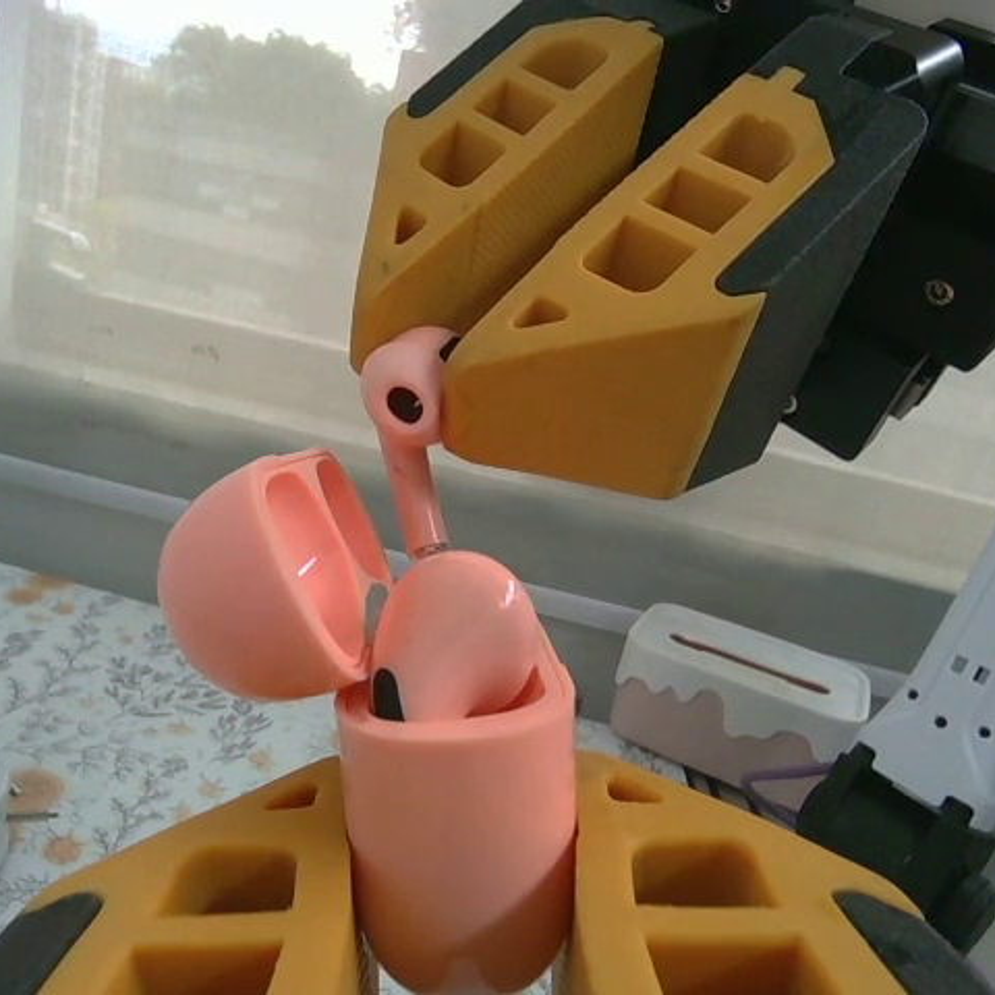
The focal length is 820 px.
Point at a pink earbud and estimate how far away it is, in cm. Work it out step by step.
Position in the image: (459, 643)
Opposite edges: (376, 636), (542, 636)
Apparent span = 542 - 376 = 166 px
True span: about 1.5 cm
Depth = focal length * true span / apparent span = 820 * 1.5 / 166 = 7.4 cm
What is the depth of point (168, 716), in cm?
57.9
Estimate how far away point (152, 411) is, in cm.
81.2
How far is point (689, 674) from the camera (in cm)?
64.5
